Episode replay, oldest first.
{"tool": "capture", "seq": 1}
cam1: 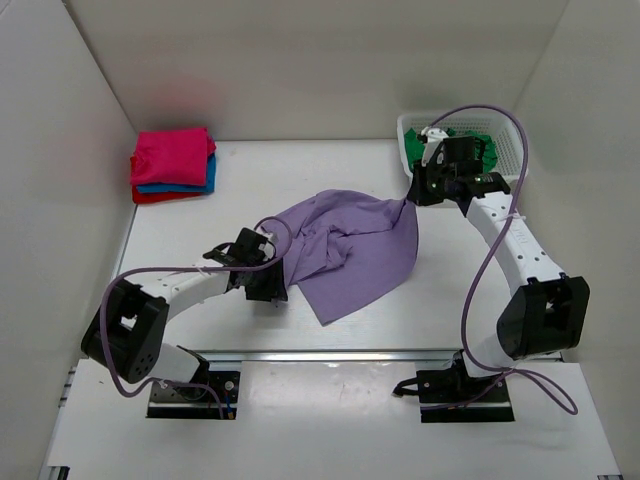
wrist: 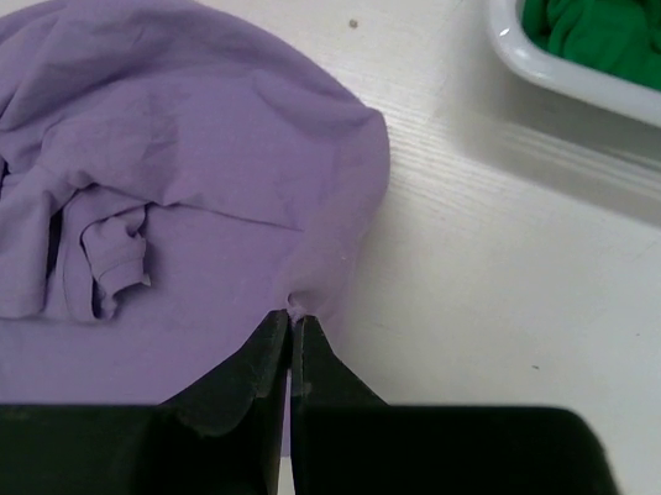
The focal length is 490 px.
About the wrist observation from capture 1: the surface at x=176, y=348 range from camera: 362 millimetres.
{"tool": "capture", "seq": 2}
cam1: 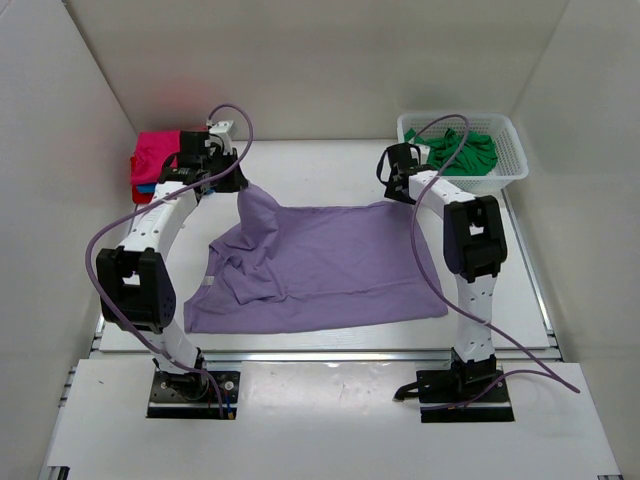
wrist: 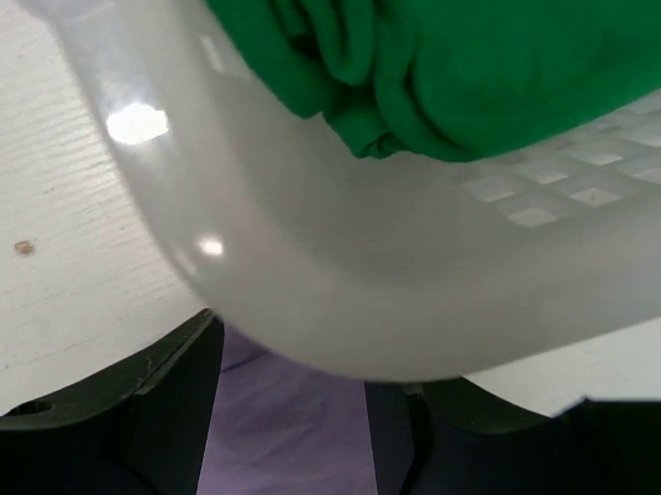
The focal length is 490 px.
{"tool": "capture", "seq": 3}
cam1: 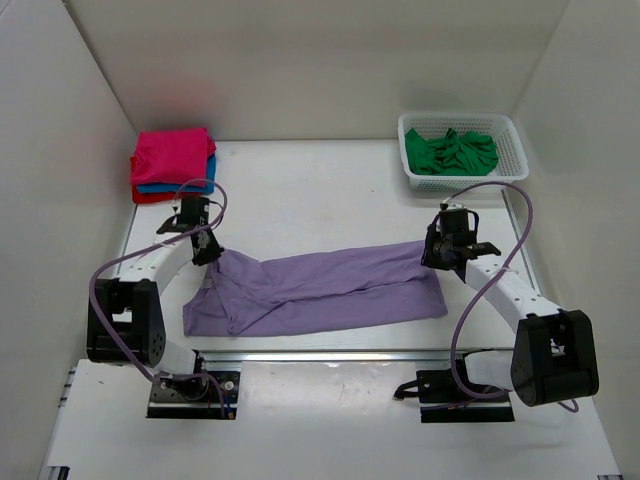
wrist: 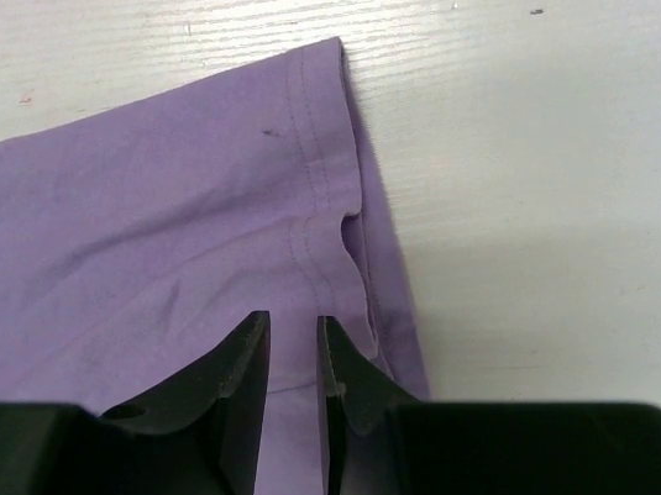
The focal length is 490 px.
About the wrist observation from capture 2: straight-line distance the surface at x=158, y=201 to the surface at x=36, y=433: 45 millimetres.
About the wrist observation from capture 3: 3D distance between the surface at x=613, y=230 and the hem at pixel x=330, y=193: 107 millimetres.
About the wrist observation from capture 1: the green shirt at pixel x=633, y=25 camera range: 283 millimetres.
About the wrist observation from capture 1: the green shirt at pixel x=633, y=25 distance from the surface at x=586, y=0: 39 millimetres.
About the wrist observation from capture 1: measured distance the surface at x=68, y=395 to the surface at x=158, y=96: 242 millimetres.
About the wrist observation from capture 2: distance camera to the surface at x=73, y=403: 77 millimetres.
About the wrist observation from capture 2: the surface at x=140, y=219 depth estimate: 166 millimetres.
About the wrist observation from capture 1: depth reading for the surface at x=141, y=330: 364 millimetres.
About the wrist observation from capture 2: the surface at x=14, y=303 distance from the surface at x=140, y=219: 56 millimetres.
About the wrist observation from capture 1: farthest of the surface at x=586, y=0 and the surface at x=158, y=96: The surface at x=158, y=96.
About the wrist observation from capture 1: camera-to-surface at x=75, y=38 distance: 322 millimetres.
